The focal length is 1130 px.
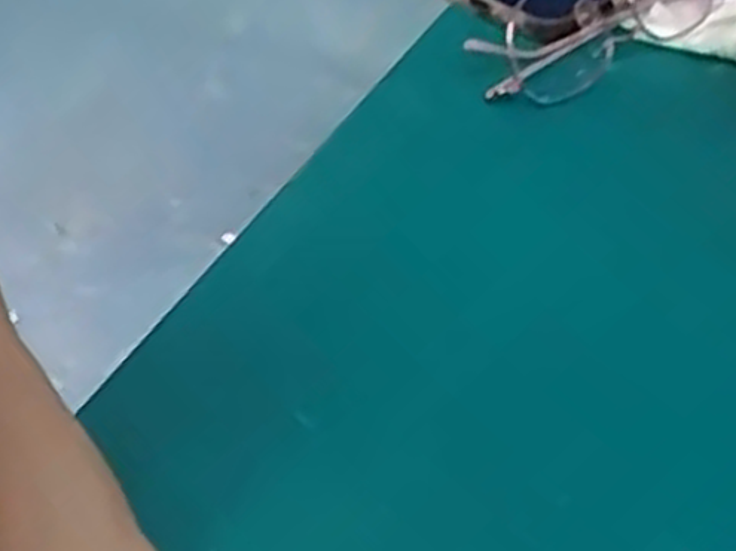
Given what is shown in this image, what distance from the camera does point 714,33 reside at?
1.638 ft

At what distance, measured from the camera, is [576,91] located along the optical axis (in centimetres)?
47.2

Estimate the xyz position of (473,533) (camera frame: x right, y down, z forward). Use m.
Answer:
(0.031, 0.077, 0.340)

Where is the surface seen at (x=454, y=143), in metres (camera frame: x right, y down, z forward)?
(0.032, -0.051, 0.458)

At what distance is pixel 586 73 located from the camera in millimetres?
474

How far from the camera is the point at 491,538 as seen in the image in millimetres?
336

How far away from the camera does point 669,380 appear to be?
0.380 meters

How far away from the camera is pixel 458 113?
1.521 feet

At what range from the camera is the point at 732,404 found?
0.362 m

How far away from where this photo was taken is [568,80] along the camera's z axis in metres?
0.469

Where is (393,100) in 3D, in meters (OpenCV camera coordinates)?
(0.009, -0.069, 0.462)

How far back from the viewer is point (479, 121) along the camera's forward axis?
0.464m
